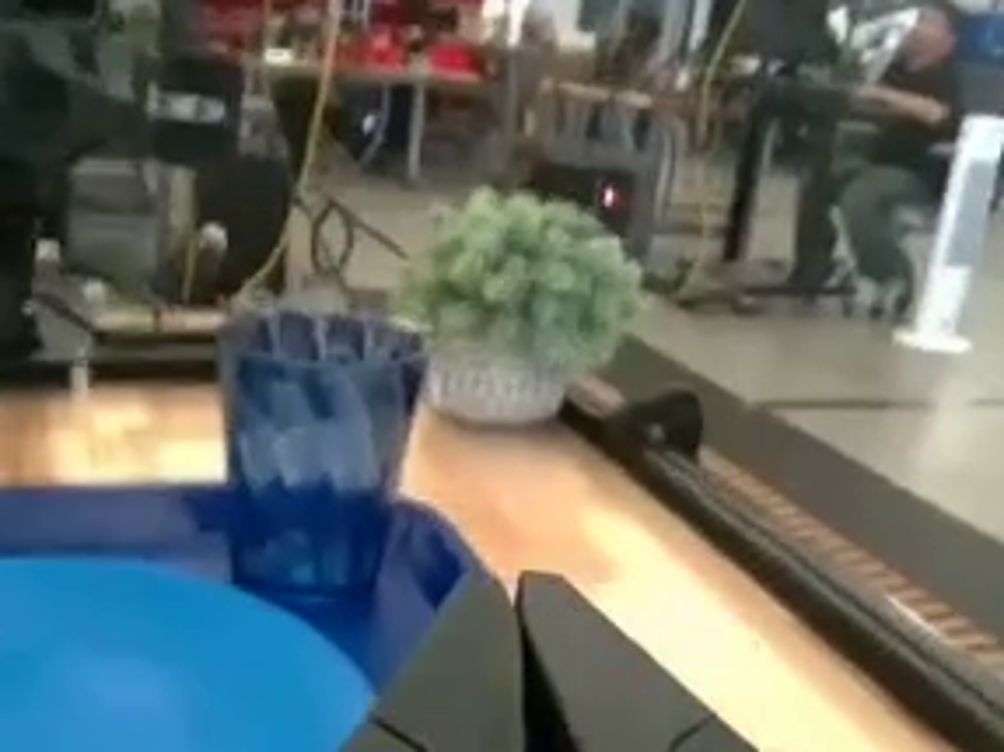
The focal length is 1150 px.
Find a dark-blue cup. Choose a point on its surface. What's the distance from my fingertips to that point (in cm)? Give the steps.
Where the fingertips would meet: pixel (484, 639), depth ≈ 10.9 cm
Dark-blue cup: pixel (323, 477), depth ≈ 45.0 cm
Ahead = object depth − fingertip depth = 45.0 − 10.9 = 34.1 cm
Right of the fingertips ≈ -3.0 cm
Down from the fingertips ≈ -0.6 cm
Straight-line distance = √(ahead² + right² + down²) = √(34.1² + (-3.0)² + (-0.6)²) = 34.2 cm
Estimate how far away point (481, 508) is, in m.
0.594
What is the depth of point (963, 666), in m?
0.454
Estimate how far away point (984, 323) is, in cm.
444.1
